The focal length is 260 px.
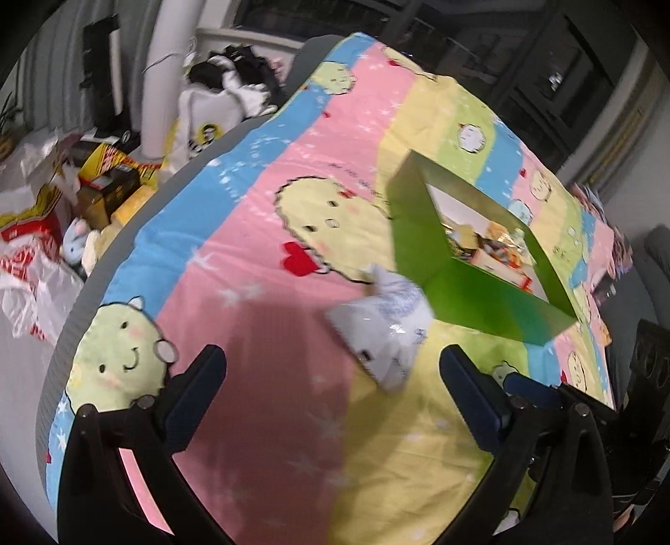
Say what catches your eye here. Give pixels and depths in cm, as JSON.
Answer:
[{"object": "white snack packet", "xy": [383, 331], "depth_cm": 14.4}, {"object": "striped bedsheet", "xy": [260, 260], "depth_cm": 16.9}]

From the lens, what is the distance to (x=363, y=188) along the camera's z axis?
307 mm

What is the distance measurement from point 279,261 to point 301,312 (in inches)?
1.55

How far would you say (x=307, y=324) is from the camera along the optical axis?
164mm

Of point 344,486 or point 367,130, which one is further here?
point 367,130

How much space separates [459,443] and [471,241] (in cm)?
18.5

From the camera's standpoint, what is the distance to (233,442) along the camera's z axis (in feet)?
0.330

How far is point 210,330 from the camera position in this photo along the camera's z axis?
126 mm

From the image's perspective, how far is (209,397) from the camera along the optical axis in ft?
0.277

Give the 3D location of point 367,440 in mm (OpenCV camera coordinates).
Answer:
(19, 102, 133)

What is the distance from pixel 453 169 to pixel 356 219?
367mm

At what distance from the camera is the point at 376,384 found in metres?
0.161

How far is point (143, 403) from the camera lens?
60 mm

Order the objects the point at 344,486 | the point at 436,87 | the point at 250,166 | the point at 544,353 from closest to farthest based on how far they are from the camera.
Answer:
the point at 344,486
the point at 250,166
the point at 544,353
the point at 436,87

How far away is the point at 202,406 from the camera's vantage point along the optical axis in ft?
0.255

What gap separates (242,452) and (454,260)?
173 millimetres

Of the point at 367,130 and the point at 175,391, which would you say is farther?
the point at 367,130

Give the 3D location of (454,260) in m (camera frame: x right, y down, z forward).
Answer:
(0.081, -0.010, 0.162)
